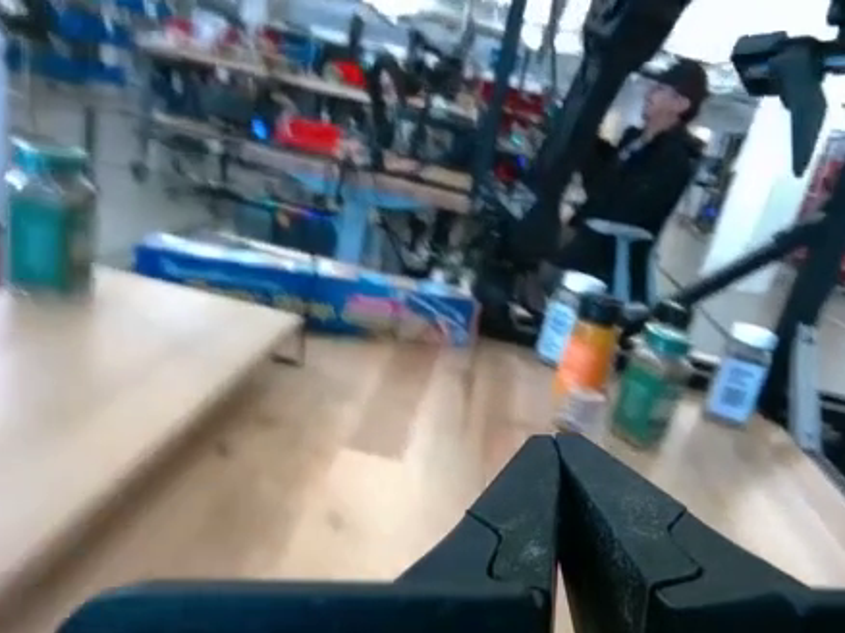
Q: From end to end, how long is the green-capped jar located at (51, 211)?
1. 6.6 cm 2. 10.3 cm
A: 2.
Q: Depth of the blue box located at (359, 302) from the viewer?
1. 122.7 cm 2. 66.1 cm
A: 2.
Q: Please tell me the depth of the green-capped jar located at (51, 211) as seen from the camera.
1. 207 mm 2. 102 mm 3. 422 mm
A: 3.
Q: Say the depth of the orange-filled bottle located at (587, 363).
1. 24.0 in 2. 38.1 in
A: 1.
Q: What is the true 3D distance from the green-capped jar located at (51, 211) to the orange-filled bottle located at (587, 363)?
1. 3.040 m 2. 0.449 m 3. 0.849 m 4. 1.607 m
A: 2.
